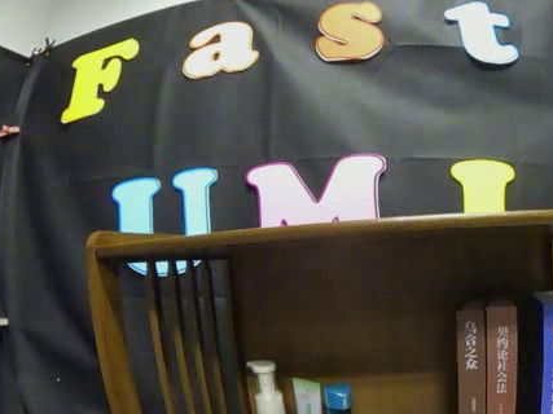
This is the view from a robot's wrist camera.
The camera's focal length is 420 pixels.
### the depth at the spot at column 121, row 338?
403 mm

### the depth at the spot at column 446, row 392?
580 mm

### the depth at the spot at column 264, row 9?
1184 mm

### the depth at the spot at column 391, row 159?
1006 mm

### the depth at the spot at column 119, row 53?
1254 mm

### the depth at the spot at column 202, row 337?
571 mm

